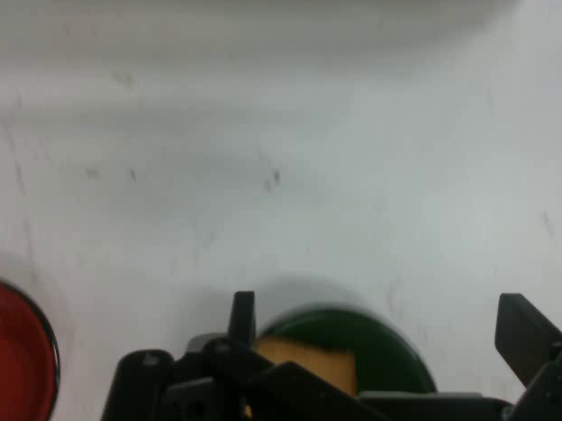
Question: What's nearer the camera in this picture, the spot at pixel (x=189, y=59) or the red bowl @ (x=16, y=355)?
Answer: red bowl @ (x=16, y=355)

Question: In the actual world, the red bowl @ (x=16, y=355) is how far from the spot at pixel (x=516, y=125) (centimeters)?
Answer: 46.5

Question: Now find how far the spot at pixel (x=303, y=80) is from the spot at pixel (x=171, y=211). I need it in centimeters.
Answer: 17.3

